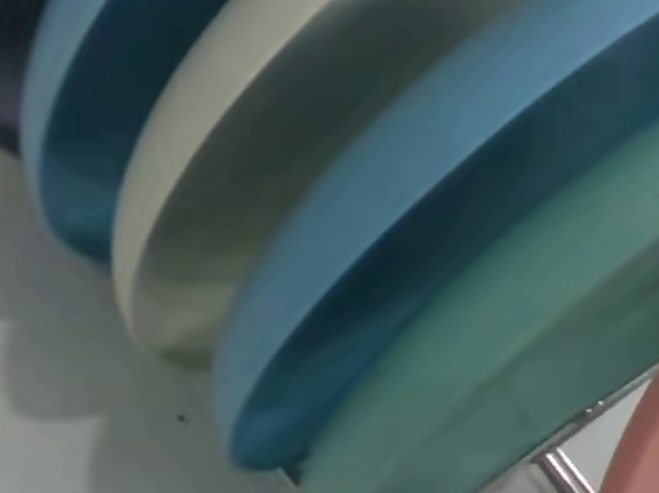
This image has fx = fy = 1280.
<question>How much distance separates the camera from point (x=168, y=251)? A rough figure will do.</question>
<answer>349 millimeters</answer>
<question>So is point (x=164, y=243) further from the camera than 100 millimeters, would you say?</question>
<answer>yes</answer>
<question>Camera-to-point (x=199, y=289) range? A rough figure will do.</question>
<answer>377 millimeters</answer>
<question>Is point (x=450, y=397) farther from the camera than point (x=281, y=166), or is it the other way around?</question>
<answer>point (x=281, y=166)</answer>
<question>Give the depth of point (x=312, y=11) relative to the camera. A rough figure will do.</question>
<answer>260 millimeters</answer>
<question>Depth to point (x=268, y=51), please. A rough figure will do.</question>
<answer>263 millimeters</answer>
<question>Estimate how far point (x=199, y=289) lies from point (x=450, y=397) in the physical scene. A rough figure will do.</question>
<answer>135 millimeters</answer>
